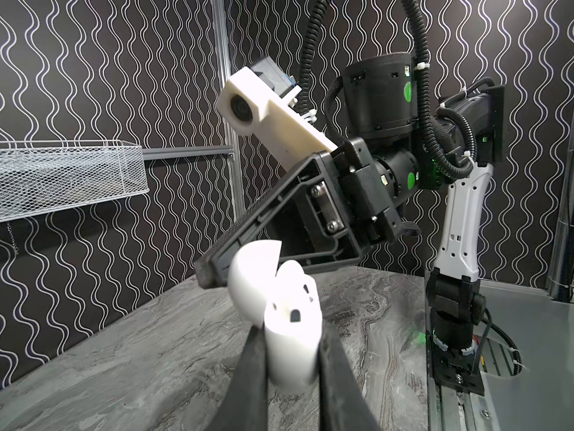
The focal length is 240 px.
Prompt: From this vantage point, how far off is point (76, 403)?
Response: 0.451 m

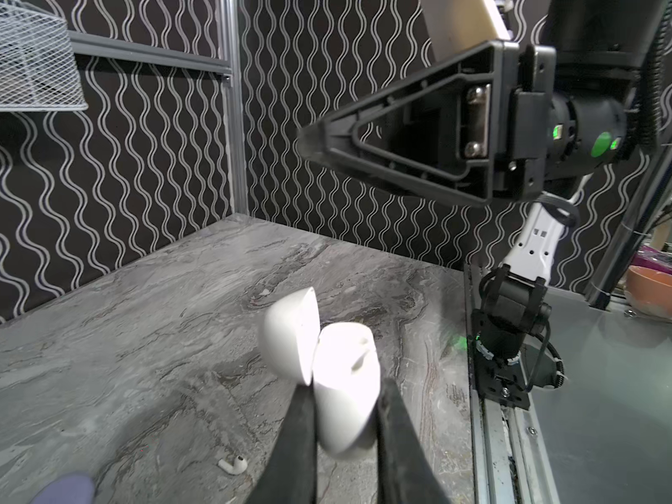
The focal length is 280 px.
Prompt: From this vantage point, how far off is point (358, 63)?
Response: 0.657 m

